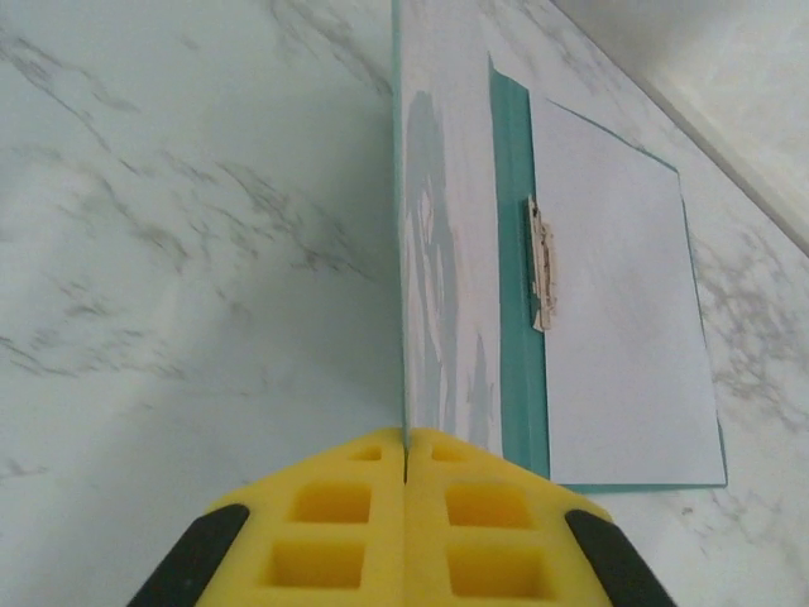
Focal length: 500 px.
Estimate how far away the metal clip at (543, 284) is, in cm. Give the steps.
True span ≈ 8.7 cm
Endpoints: (540, 213), (545, 330)
Span in the image = sqrt((545 - 540)^2 + (330 - 213)^2) = 117 px
Distance from the camera = focal length * true span / span in the image = 500 * 8.7 / 117 = 37.2 cm
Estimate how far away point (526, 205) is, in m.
0.356
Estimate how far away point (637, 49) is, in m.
0.498
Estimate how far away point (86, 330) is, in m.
0.197
